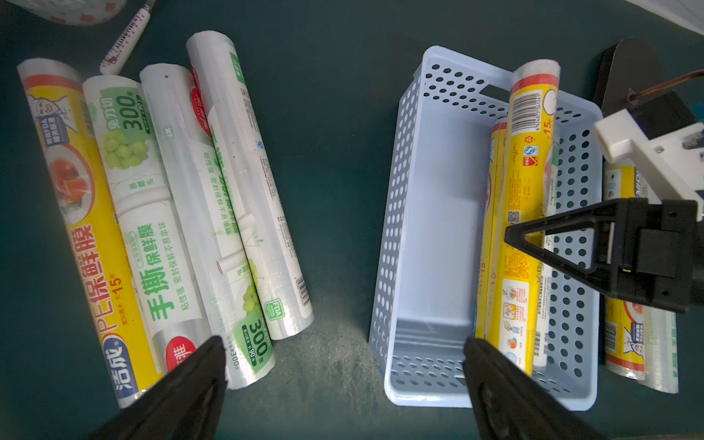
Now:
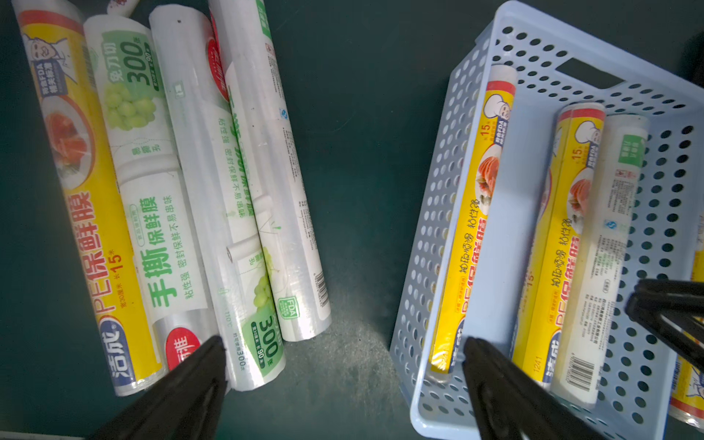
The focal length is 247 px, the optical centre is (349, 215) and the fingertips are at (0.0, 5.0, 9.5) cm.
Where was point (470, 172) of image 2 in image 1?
[415, 181]
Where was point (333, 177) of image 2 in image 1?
[307, 194]
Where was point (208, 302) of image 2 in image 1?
[202, 312]
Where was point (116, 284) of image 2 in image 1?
[118, 304]
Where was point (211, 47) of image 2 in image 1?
[194, 94]
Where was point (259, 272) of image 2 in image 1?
[247, 282]
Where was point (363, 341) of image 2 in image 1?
[344, 337]
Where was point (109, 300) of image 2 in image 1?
[112, 319]
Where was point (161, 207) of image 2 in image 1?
[157, 232]
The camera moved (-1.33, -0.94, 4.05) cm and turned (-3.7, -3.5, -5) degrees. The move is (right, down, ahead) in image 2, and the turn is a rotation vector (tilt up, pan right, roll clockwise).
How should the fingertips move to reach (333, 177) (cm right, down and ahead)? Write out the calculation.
Same point in image 1: (307, 194)
Lens distortion: small
Corrected for the turn = (307, 194) rotated by (3.7, 3.5, 5) degrees = (325, 175)
Disparity in x = 325 - 333 = -8 px, too small to triangulate
Depth ≈ 26.1 cm
Right of the camera ≈ -1.6 cm
Down from the camera ≈ -3.8 cm
Offset = (right, down, depth) - fingertips = (-1.6, -3.8, 26.1) - (0.0, 5.0, 9.5) = (-1.6, -8.8, 16.6) cm
Between the fingers? no
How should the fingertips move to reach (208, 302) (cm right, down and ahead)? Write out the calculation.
Same point in image 1: (202, 312)
Lens distortion: small
Corrected for the turn = (202, 312) rotated by (3.7, 3.5, 5) degrees = (218, 279)
Disparity in y = 279 - 302 = -23 px
Pixels from centre = 279 - 215 = 64 px
Depth = (focal length * move down - pixels from centre * move ahead) / disparity = (247 * (-0.94) - 64 * 4.05) / (-23) = (-232.18 - 259.2) / (-23) = -491.38 / (-23) = 21.4 cm
Right of the camera ≈ -12.3 cm
Down from the camera ≈ 7.0 cm
Offset = (right, down, depth) - fingertips = (-12.3, 7.0, 21.4) - (0.0, 5.0, 9.5) = (-12.3, 2.0, 11.9) cm
Between the fingers? no
